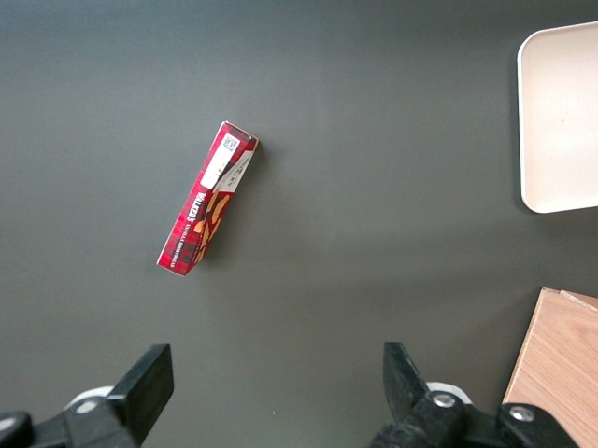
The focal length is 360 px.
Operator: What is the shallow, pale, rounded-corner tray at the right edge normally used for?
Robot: Holding or carrying items
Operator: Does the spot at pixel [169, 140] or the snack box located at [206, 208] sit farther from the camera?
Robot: the spot at pixel [169, 140]
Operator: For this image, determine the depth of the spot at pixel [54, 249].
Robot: 22.8 inches
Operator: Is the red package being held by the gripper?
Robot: No, it isn't
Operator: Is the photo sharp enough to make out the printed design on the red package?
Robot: Yes, the image is clear enough to see the design on the package.
